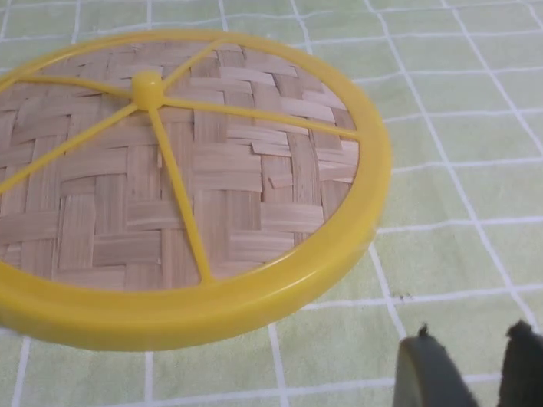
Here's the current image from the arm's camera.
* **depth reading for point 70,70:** 36.6 centimetres
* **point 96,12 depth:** 46.4 centimetres
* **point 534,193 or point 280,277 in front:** point 280,277
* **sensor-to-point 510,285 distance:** 29.2 centimetres
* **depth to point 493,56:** 42.0 centimetres
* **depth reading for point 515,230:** 31.5 centimetres
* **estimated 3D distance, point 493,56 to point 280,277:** 22.7 centimetres
